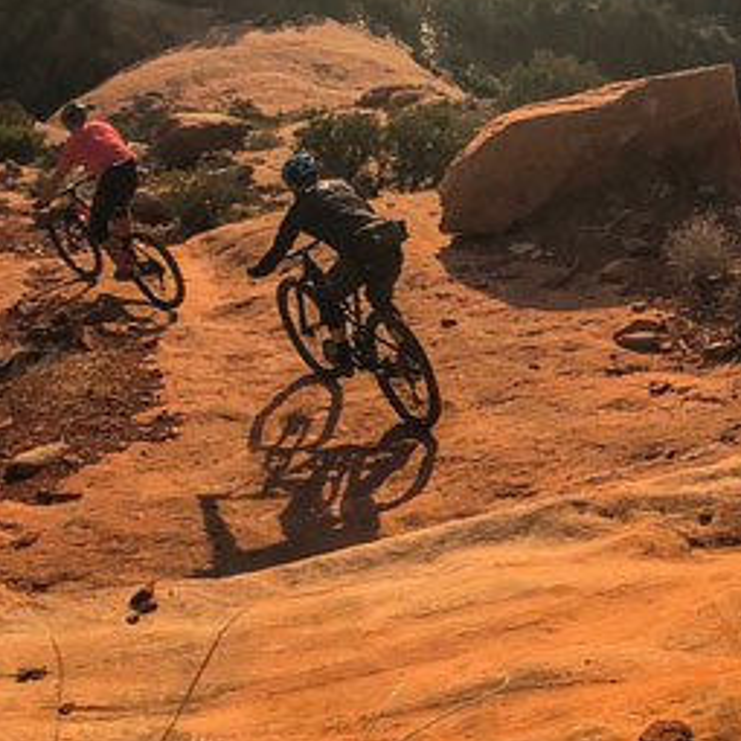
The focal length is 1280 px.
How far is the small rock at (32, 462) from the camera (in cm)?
770.7
